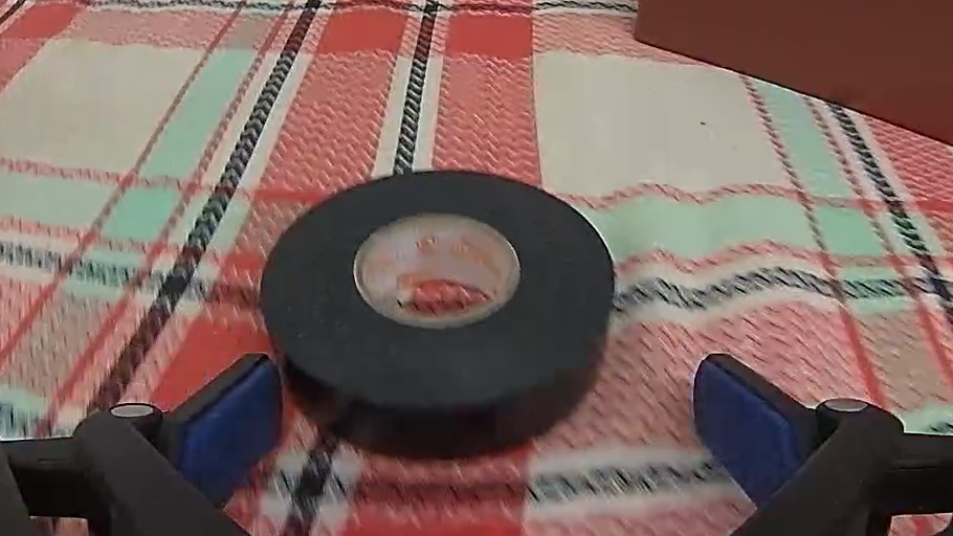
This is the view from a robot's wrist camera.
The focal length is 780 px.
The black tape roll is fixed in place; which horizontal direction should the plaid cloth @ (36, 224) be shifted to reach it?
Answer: right
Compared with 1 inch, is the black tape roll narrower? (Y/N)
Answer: N
